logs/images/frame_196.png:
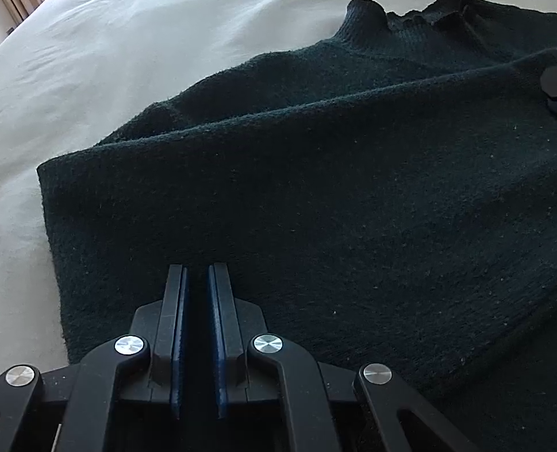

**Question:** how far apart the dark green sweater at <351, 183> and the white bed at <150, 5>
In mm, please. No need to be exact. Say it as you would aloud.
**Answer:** four hundred two millimetres

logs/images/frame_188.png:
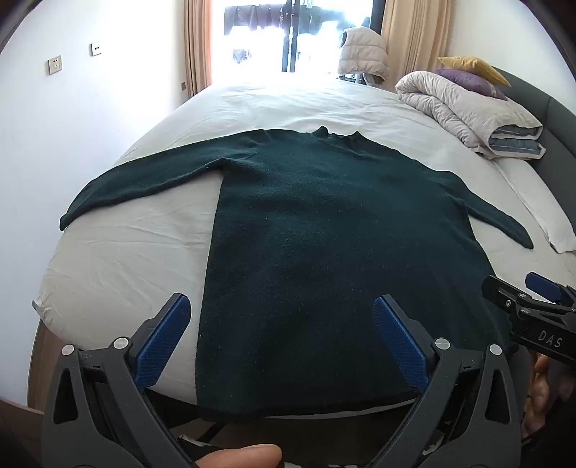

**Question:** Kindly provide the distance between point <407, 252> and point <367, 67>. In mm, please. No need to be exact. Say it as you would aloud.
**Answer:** two thousand two hundred ninety-four millimetres

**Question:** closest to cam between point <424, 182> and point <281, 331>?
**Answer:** point <281, 331>

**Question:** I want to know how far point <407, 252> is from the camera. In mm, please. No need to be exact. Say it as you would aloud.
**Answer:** three hundred fifty millimetres

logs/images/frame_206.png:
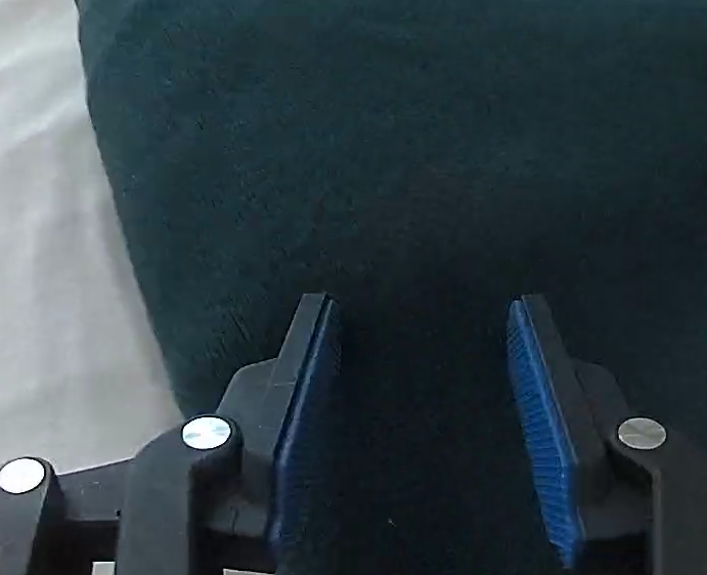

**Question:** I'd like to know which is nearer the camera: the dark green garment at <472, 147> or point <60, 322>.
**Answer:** the dark green garment at <472, 147>

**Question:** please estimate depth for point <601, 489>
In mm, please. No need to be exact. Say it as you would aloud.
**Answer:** seventy-two millimetres

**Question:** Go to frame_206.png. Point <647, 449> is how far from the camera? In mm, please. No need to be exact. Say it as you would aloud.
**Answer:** seventy-four millimetres

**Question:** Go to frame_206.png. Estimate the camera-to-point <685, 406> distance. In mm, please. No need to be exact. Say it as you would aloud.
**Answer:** one hundred twenty-three millimetres

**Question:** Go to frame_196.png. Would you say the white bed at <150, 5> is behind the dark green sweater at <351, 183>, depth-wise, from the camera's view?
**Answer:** yep

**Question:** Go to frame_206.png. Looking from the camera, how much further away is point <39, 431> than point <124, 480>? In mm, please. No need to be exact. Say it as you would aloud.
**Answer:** eighty millimetres

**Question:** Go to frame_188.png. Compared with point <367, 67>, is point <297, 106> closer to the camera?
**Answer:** yep

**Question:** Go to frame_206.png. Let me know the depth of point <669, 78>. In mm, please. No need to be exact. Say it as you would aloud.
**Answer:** one hundred fifty-nine millimetres

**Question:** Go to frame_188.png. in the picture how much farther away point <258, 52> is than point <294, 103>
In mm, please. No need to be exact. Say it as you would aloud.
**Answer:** one thousand seven hundred fifty-six millimetres

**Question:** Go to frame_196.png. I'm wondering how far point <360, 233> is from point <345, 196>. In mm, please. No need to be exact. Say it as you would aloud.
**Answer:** nineteen millimetres

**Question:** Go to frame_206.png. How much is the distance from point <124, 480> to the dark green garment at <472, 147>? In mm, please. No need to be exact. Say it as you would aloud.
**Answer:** one hundred thirteen millimetres

